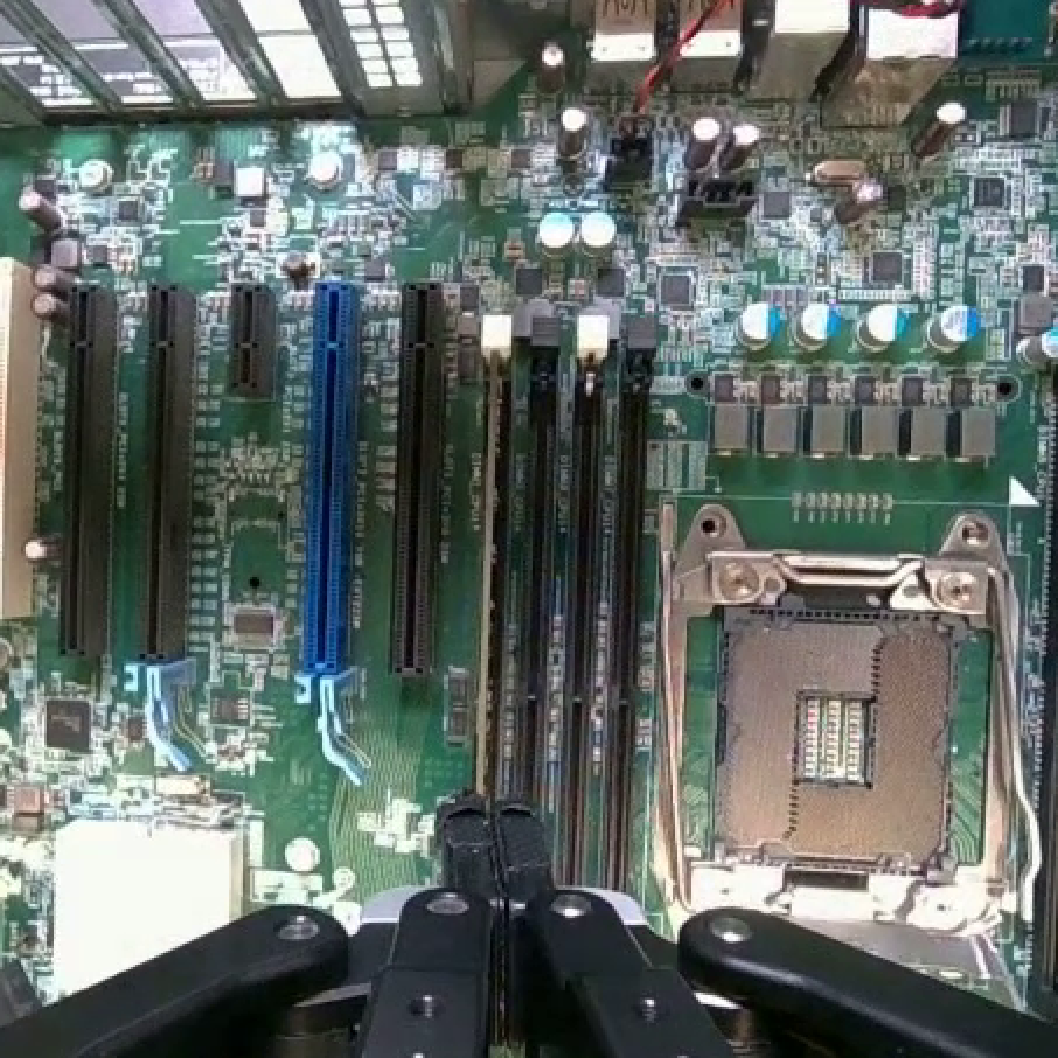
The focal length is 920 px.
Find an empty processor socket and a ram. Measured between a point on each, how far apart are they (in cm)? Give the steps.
Empty processor socket: pixel (834, 727), depth ≈ 20.5 cm
Ram: pixel (489, 587), depth ≈ 21.3 cm
Offset in the image plane ≈ 8.3 cm
Depth offset = 21.3 − 20.5 = 0.8 cm
Distance = √(offset in the image plane² + depth offset²) = √(8.3² + 0.8²) = 8.3 cm
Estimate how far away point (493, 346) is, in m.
0.197
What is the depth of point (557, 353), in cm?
19.8
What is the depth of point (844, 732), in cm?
20.5
